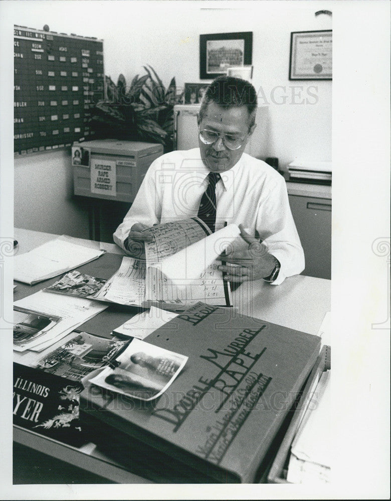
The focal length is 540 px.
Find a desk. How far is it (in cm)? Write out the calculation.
Position in the image: (246, 299)
Endpoints: (13, 439), (322, 279)
Size in the image = sqrt((322 - 13)^2 + (439 - 279)^2) = 348 px
Actual size ≈ 73.8 cm
Depth = focal length * actual size / size in the image = 540 * 73.8 / 348 = 114.5 cm
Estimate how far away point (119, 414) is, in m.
0.814
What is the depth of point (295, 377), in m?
0.895
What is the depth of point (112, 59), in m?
1.239
